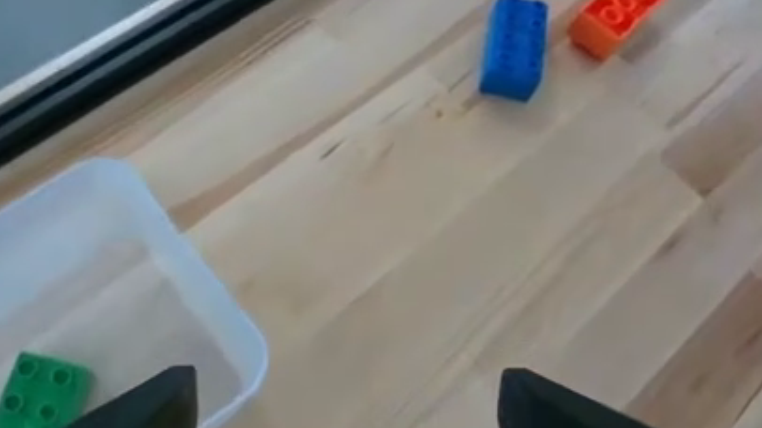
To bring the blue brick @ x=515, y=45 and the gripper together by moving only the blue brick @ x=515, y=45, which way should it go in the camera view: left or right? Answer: Left
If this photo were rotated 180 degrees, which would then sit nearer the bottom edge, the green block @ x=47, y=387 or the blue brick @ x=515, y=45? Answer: The blue brick
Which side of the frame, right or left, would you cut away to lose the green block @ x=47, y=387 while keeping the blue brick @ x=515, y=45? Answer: Left
